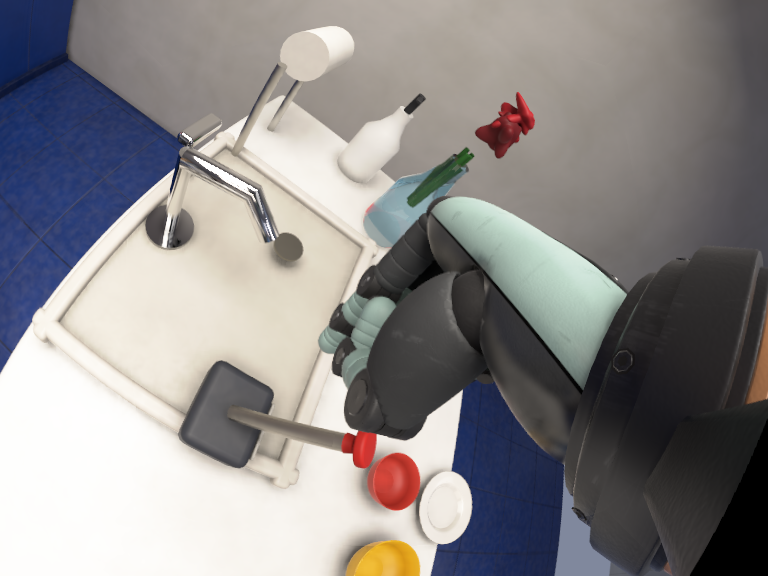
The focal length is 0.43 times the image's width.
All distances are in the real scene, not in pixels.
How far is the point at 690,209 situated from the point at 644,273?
0.48 m

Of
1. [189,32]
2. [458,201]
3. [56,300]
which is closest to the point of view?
[458,201]

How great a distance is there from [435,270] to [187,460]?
45.6 cm

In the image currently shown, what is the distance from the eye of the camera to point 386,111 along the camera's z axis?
1238 millimetres

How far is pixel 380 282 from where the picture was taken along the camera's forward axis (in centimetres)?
14.1

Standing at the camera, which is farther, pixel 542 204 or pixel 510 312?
pixel 542 204

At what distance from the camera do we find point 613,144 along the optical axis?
1.05 m

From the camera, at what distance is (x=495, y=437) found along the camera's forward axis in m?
2.16

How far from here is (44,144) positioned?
92.4cm

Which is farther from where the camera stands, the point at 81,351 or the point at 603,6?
the point at 603,6

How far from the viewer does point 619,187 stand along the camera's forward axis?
1.18m

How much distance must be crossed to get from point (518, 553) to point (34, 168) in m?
3.89

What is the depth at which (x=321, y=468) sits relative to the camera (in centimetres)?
49.5

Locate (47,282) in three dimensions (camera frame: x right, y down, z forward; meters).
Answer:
(-1.374, -0.022, 0.837)

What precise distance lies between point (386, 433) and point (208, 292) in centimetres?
48.2

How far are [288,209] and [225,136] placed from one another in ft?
0.74

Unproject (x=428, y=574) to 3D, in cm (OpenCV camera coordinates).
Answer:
(9.3, 59.8, 49.9)

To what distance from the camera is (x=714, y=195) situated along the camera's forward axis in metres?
0.99

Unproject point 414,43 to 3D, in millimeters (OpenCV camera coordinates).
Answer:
(115, -920, 997)

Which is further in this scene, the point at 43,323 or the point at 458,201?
the point at 43,323

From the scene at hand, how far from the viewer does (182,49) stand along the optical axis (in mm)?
1099

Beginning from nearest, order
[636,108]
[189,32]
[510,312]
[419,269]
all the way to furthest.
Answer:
1. [510,312]
2. [419,269]
3. [636,108]
4. [189,32]

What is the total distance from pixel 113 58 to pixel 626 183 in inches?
111.01
